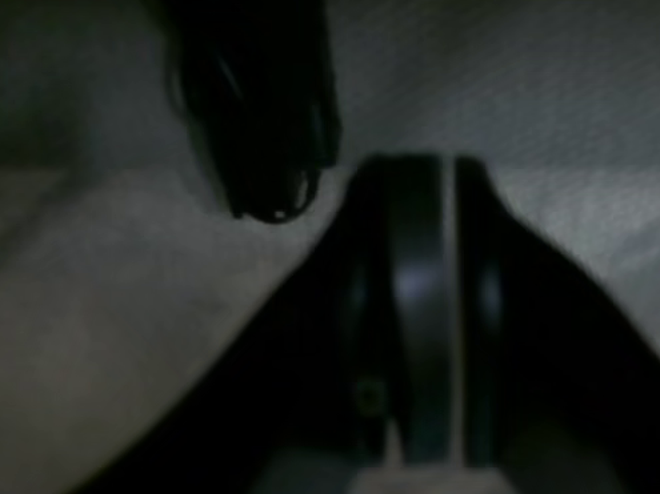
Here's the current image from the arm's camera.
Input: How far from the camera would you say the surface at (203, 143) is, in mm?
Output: 663 millimeters from the camera.
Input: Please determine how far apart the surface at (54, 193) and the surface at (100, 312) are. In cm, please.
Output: Approximately 14.4 centimeters.
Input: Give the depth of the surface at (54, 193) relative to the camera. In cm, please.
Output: About 70.5 centimeters.
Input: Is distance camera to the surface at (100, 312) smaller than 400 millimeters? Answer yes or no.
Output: No
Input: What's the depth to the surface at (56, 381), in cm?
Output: About 85.9 centimeters.
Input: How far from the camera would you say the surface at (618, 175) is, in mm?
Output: Approximately 633 millimeters.
